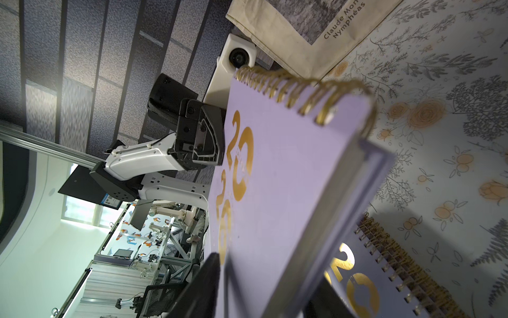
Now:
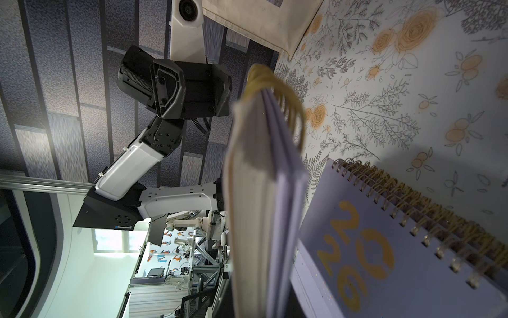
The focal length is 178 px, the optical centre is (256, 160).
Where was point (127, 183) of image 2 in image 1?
[138, 173]
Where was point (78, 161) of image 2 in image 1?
[81, 130]
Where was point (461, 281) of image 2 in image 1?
out of view
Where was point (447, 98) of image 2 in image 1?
[442, 181]
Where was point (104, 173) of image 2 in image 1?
[115, 155]
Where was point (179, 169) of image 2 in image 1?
hidden
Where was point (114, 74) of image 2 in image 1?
[141, 59]
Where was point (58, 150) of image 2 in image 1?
[64, 114]
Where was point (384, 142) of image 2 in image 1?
[383, 198]
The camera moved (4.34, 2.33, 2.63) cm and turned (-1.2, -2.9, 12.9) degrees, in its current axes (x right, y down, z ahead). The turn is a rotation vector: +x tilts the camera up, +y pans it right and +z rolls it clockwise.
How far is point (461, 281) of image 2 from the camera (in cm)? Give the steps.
Same point in image 1: out of view, so can't triangulate
Depth ≈ 10.2 cm
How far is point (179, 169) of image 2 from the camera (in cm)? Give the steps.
Same point in image 1: hidden, so can't triangulate
Depth ≈ 79.4 cm
